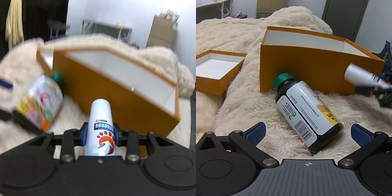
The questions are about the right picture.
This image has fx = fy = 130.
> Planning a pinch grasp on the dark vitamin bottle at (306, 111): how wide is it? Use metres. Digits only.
0.057
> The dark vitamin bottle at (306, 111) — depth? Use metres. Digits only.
0.178
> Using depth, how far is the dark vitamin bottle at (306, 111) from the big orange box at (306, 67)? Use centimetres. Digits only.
9.7
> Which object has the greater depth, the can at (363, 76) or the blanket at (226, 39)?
blanket
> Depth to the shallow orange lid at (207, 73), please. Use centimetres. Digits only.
38.9
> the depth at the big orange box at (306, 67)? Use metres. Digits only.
0.242
